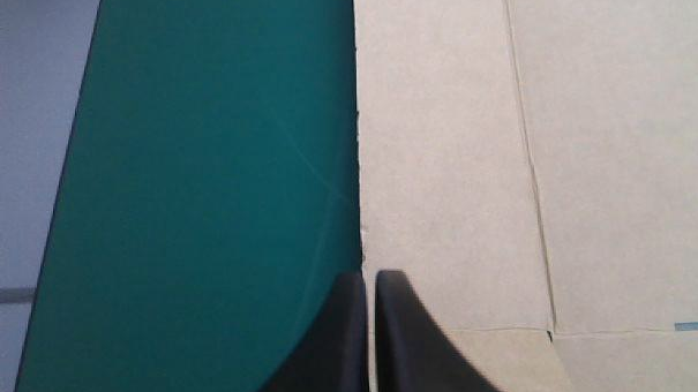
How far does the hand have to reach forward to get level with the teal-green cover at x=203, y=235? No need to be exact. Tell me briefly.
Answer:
About 21 cm, forward only.
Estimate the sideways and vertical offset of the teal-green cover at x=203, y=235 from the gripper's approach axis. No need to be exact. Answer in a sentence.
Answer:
It's 10 cm left and 9 cm down.
